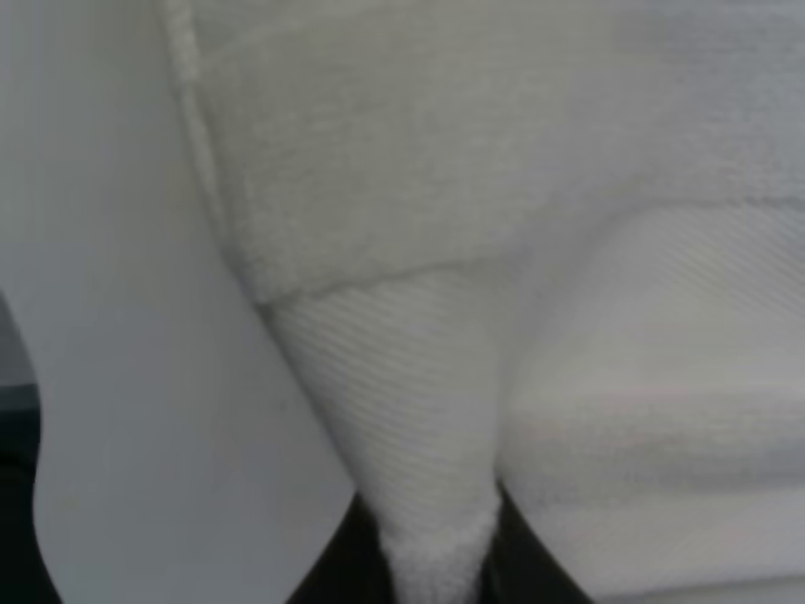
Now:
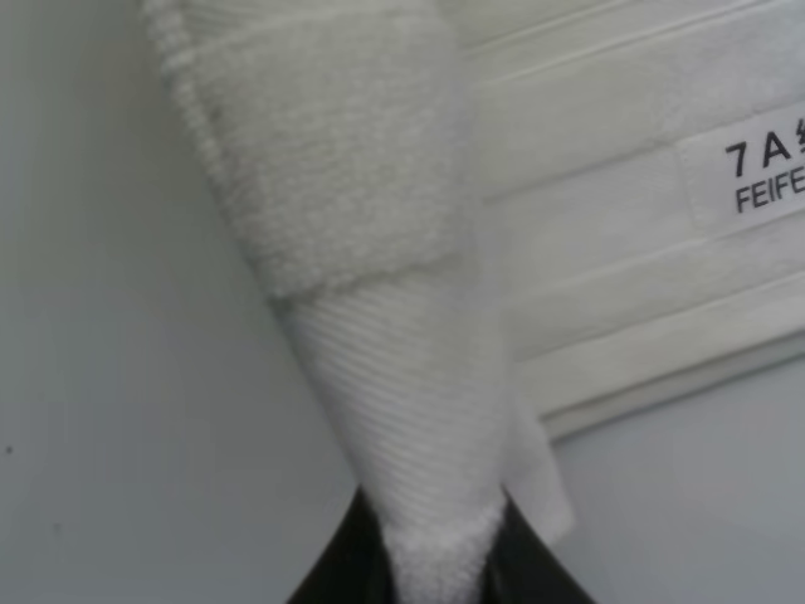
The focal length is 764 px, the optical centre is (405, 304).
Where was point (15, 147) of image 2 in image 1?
out of view
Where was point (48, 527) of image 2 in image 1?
[268, 393]
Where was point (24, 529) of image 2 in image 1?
[239, 384]
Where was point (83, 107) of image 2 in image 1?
out of view
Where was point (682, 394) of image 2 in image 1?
out of view
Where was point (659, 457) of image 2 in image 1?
out of view
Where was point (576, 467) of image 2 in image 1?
out of view
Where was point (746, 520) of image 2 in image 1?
out of view
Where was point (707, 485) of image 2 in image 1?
out of view
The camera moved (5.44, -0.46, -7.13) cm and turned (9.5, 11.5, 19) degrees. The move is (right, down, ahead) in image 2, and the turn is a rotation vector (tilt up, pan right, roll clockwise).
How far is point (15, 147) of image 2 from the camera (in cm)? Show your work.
Same point in image 1: out of view, so can't triangulate
Depth by eye ~ 20.1 cm
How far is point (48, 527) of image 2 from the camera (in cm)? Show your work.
Same point in image 1: (268, 393)
Lens distortion: small
Without the rotation = (268, 393) rotated by (-9.5, -11.5, -19) degrees = (158, 603)
Disparity in x = 158 - 48 = 110 px
Pixels from centre = 158 - 405 = -247 px
Depth = (focal length * move right - pixels from centre * move ahead) / disparity = (764 * 5.44 - (-247) * (-7.13)) / 110 = (4156.16 - 1761.11) / 110 = 2395.05 / 110 = 21.8 cm
